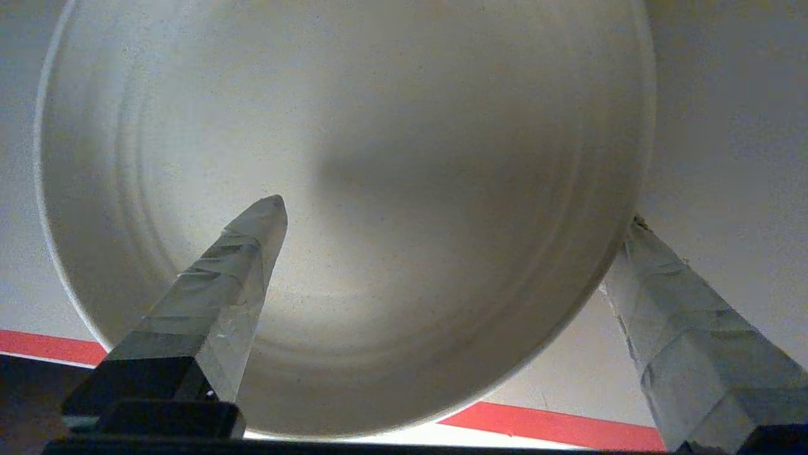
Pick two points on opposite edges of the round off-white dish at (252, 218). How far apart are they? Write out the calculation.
Physical size ≈ 18.9 cm
Opposite edges: (47, 218), (629, 218)
Size in the image = 629 - 47 = 582 px
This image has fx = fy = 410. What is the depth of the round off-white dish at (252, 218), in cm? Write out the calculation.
Distance from the camera = focal length · physical size / size in the image = 410 · 18.9 / 582 = 13.3 cm
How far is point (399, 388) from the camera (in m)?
0.126
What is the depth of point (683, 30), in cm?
13.2
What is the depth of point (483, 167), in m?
0.139
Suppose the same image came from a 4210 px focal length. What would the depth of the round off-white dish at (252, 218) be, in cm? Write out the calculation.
Distance from the camera = focal length · physical size / size in the image = 4210 · 18.9 / 582 = 136.7 cm
